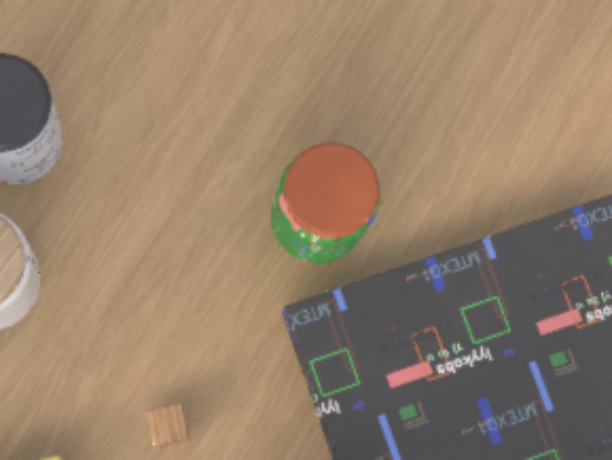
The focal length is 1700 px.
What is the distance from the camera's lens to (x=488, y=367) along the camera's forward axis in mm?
1182

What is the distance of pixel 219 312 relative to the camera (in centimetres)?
120.8

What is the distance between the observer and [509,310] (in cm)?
119.0

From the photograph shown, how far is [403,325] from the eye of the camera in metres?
1.182

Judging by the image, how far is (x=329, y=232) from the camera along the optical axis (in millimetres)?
1105

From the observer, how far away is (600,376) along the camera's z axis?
1187 mm

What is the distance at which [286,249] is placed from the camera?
120.4 cm

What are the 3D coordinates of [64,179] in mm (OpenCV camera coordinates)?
(-173, -36, 1215)

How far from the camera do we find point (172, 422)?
45.98 inches

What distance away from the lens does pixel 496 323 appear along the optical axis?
1.187 m
